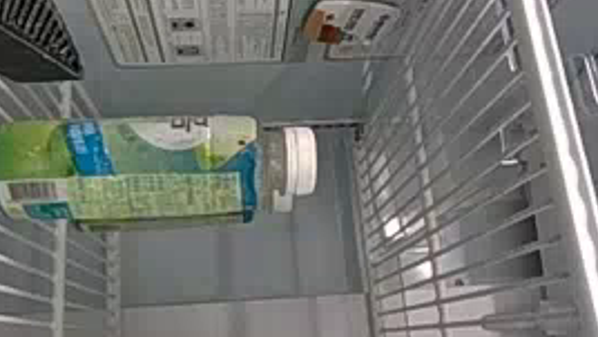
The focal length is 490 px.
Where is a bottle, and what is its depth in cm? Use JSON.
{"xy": [134, 172], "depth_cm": 26.4}
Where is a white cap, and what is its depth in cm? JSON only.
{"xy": [297, 135], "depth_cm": 27.9}
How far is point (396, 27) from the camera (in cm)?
38.0
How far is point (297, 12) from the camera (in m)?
0.361
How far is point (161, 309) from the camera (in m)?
0.518
